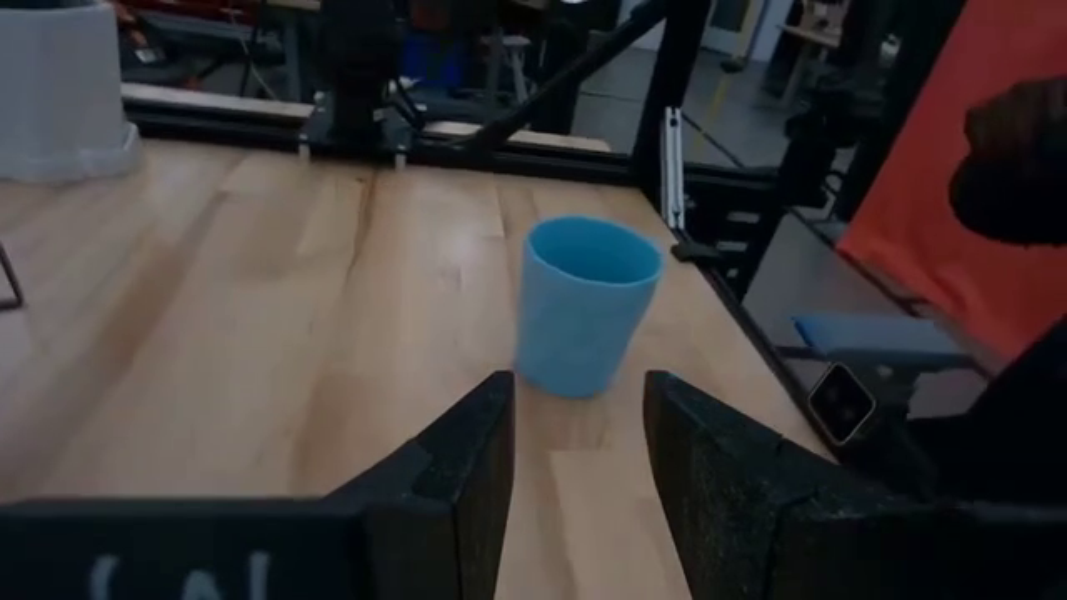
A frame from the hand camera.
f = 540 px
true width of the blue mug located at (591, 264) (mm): 75
